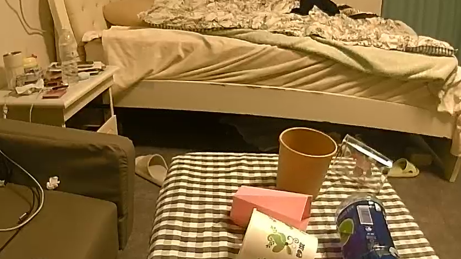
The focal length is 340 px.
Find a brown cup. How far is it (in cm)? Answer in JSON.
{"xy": [303, 158], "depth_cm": 45.8}
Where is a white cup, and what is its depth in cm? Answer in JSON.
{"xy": [273, 247], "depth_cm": 34.4}
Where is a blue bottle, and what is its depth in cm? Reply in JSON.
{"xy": [361, 222], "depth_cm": 36.1}
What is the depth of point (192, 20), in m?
1.46
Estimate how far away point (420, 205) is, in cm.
130.4
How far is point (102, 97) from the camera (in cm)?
145.6
